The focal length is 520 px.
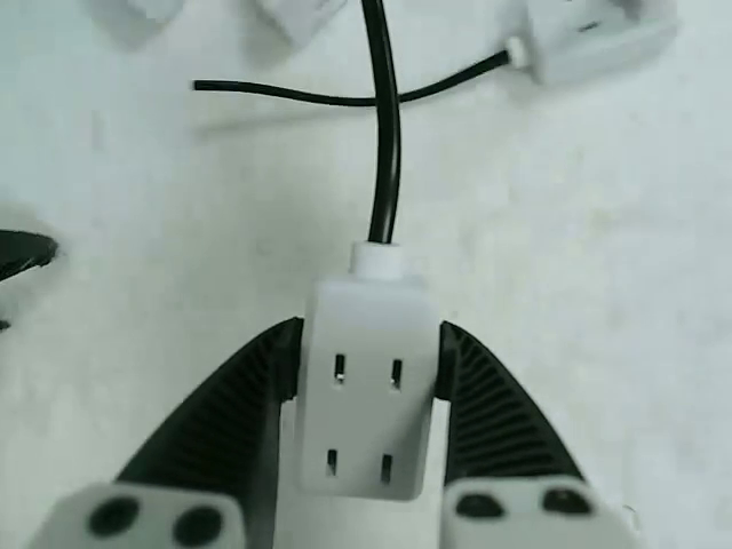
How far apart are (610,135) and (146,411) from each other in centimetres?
23.5

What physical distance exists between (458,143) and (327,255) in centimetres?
7.2

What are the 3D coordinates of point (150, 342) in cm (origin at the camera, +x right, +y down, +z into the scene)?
(-10.1, 3.7, 25.2)

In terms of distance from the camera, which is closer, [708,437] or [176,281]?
[708,437]

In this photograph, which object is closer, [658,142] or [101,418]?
[658,142]

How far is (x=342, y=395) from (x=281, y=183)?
0.137 meters

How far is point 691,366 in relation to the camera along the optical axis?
0.599 feet

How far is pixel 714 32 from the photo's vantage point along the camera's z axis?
0.190 m

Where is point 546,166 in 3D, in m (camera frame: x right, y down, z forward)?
(0.073, -0.039, 0.202)

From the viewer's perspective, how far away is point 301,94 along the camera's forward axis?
23.5 centimetres

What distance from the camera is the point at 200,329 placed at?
0.801 feet

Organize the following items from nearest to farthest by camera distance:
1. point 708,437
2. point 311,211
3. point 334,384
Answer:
point 334,384, point 708,437, point 311,211

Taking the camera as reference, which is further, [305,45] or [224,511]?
[305,45]

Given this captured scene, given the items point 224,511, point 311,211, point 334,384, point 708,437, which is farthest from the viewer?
point 311,211

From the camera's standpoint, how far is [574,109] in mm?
201

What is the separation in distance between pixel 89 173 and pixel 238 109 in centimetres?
9.0

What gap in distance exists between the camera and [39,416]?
26.9 centimetres

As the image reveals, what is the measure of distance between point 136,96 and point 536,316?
0.221 meters

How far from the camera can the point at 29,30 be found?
0.295 m

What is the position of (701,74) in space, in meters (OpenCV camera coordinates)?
(0.124, -0.070, 0.188)

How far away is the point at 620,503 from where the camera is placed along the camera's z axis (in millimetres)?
186

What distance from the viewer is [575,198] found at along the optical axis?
19.8 centimetres

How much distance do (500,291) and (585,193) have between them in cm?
4.8
